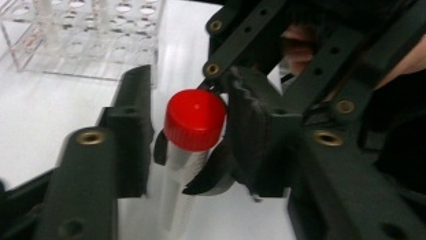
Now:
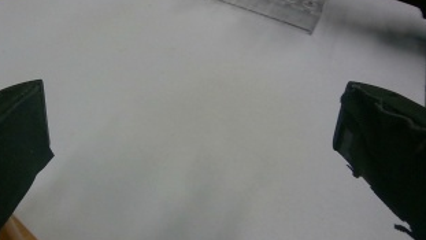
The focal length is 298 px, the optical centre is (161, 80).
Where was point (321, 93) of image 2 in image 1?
hidden
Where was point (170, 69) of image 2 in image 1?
out of view
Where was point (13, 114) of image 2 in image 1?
on the gripper
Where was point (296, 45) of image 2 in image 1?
hidden
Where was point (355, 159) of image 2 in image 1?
on the gripper
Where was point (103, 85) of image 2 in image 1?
out of view
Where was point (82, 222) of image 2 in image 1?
out of view
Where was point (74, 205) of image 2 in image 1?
out of view
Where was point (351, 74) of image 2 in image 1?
hidden
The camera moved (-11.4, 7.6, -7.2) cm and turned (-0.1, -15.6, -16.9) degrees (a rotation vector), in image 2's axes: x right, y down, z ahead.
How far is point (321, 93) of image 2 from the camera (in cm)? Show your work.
Match in image 1: hidden, so can't triangulate
Estimated depth ≈ 30.4 cm
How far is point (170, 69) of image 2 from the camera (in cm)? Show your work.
Match in image 1: out of view, so can't triangulate
Estimated depth ≈ 31.4 cm
